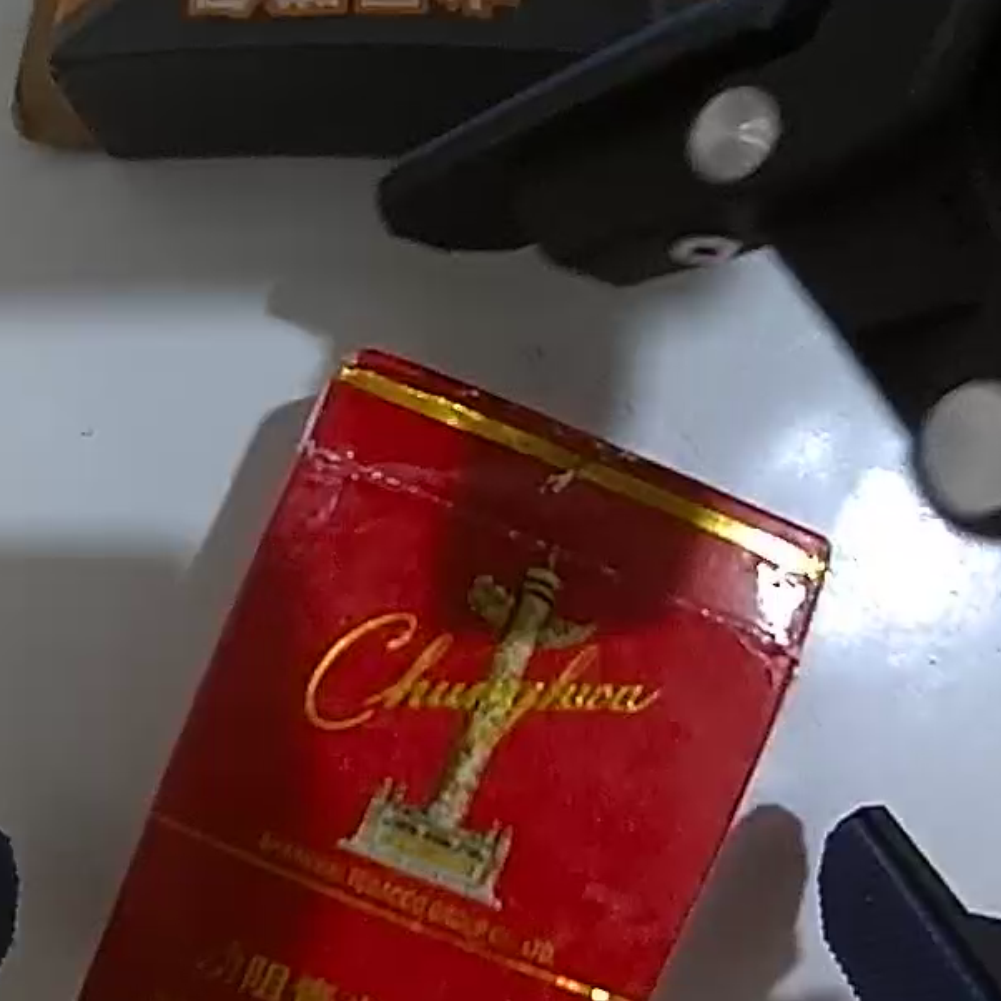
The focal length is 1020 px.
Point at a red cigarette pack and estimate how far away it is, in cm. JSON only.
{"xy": [493, 687], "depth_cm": 9.6}
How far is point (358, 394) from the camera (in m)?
0.099
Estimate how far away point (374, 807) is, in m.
0.095
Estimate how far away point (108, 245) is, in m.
0.125
